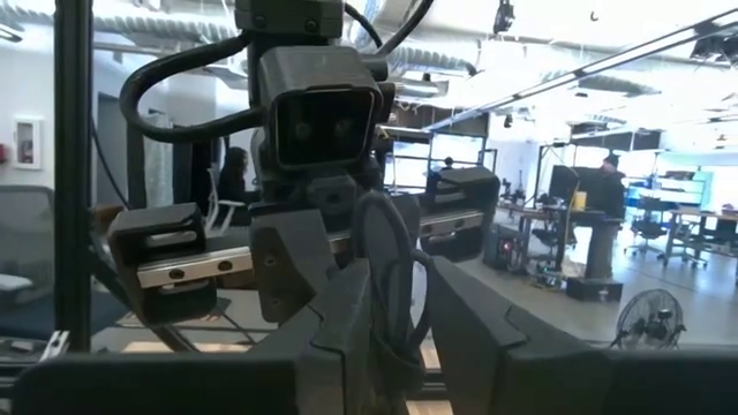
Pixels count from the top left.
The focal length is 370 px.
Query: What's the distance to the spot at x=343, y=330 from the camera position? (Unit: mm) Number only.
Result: 64
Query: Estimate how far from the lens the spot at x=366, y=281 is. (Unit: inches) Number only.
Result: 3.4
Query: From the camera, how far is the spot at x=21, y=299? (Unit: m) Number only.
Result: 1.694
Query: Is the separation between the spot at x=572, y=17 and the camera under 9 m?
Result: yep
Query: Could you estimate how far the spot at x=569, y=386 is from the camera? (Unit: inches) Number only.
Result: 1.8
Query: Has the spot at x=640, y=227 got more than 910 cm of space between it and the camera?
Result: nope
